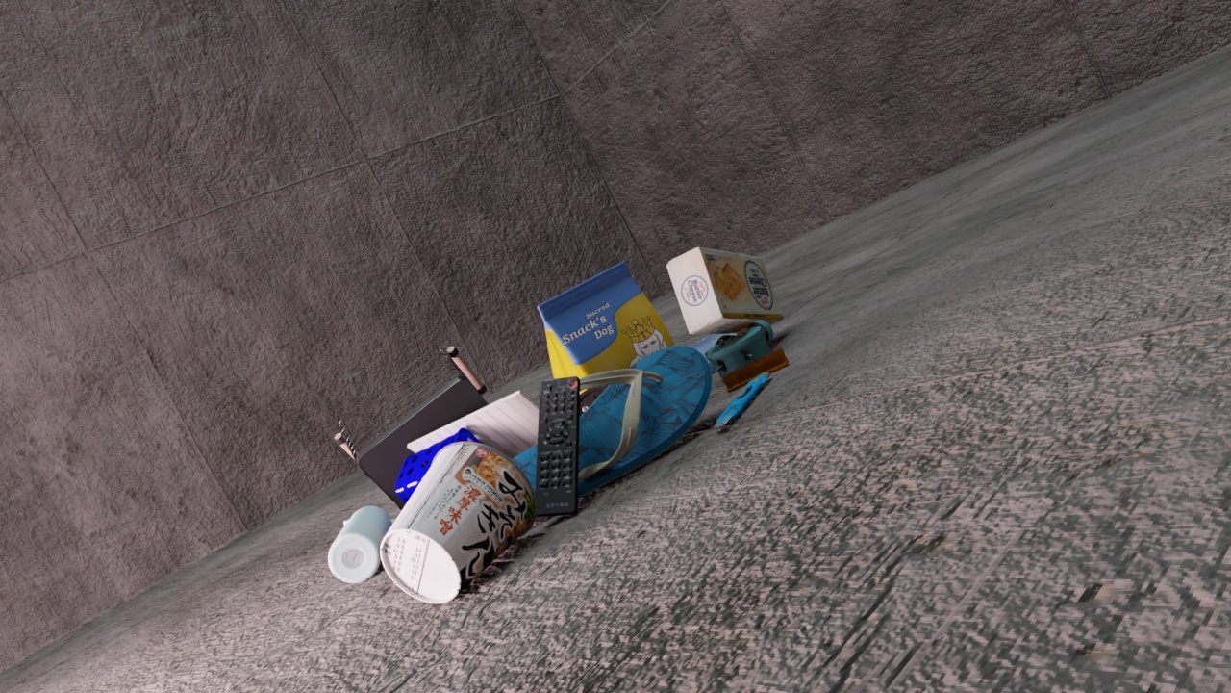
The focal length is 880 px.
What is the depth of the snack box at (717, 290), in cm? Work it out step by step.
Edge pixels: (678, 304), (768, 276)
True span across the line of sight: about 13.4 cm
Apparent span = sqrt((768 - 678)^2 + (304 - 276)^2) = 94 px
Depth = focal length * true span / apparent span = 880 * 13.4 / 94 = 125.4 cm
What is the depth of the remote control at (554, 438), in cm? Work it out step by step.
Edge pixels: (559, 378), (555, 515)
True span across the line of sight: about 14.5 cm
Apparent span = sqrt((559 - 555)^2 + (515 - 378)^2) = 137 px
Depth = focal length * true span / apparent span = 880 * 14.5 / 137 = 93.1 cm
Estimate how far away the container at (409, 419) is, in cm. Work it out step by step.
Edge pixels: (457, 347), (358, 467)
True span across the line of sight: about 24.8 cm
Apparent span = sqrt((457 - 358)^2 + (467 - 347)^2) = 156 px
Depth = focal length * true span / apparent span = 880 * 24.8 / 156 = 139.9 cm
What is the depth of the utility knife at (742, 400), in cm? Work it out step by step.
Edge pixels: (768, 373), (717, 429)
True span across the line of sight: about 8.5 cm
Apparent span = sqrt((768 - 717)^2 + (429 - 373)^2) = 76 px
Depth = focal length * true span / apparent span = 880 * 8.5 / 76 = 98.4 cm
